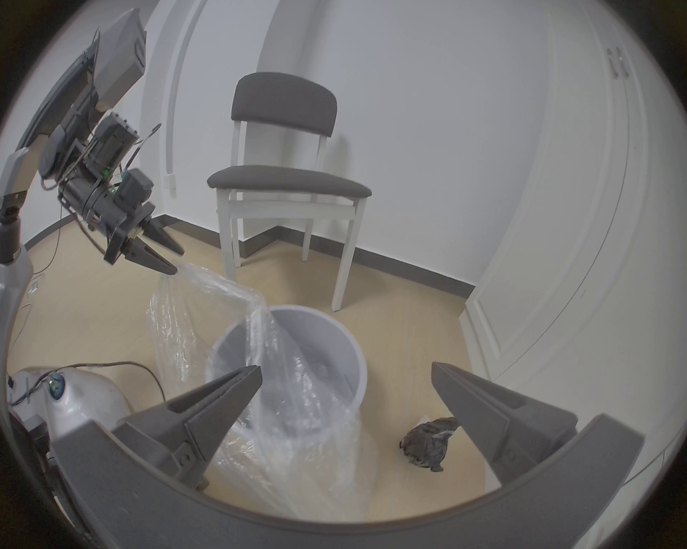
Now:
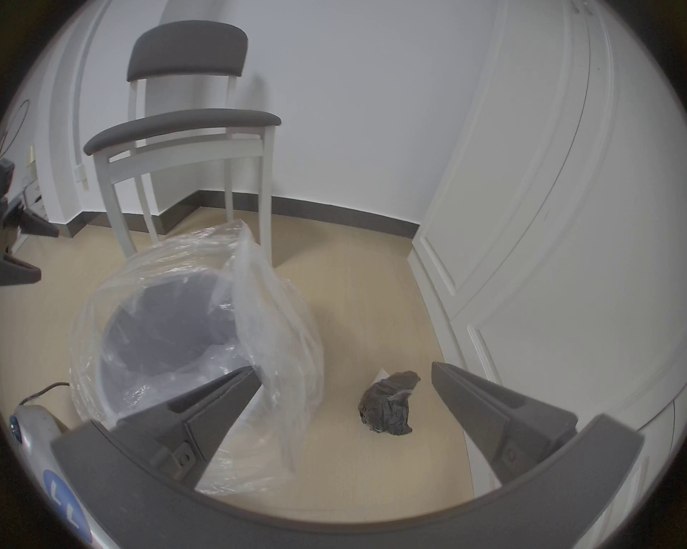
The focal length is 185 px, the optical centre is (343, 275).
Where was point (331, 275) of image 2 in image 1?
[389, 324]
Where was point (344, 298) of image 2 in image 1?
[399, 347]
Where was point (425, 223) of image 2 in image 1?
[479, 287]
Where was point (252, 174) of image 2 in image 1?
[330, 222]
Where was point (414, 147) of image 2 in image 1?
[475, 214]
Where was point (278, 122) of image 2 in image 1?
[369, 194]
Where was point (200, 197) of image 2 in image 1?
[278, 231]
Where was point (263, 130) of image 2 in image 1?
[357, 200]
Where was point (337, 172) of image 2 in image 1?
[404, 231]
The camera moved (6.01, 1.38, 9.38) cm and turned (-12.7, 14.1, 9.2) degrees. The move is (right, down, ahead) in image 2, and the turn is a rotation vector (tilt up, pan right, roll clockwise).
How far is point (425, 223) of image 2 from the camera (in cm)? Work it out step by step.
Match in image 1: (479, 287)
Lens distortion: too large to triangulate
Estimated depth ≈ 66.2 cm
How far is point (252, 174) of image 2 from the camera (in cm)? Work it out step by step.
Match in image 1: (330, 222)
Lens distortion: too large to triangulate
Estimated depth ≈ 72.9 cm
